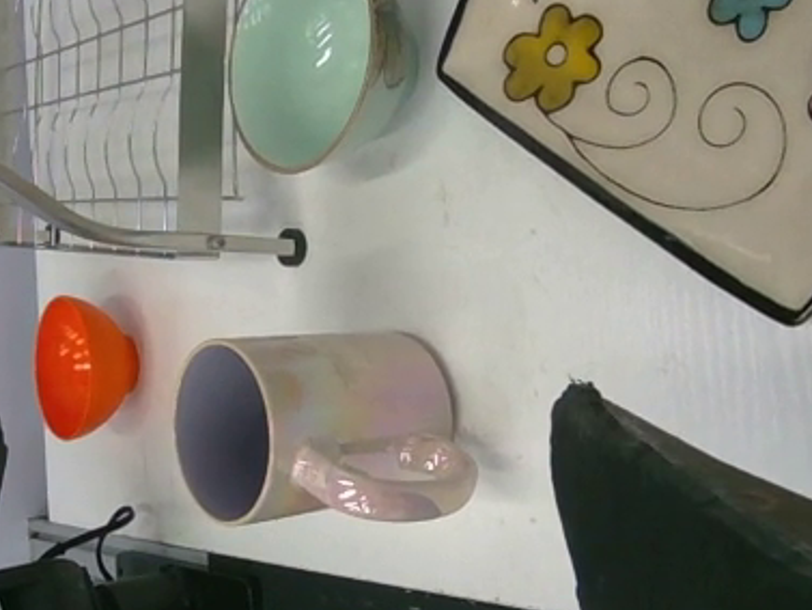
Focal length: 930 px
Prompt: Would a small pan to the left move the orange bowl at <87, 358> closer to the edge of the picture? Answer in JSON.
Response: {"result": "no"}

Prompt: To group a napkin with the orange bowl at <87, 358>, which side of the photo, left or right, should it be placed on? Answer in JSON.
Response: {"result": "left"}

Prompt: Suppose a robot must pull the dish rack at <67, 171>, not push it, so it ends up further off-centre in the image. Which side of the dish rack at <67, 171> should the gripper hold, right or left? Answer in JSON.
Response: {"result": "left"}

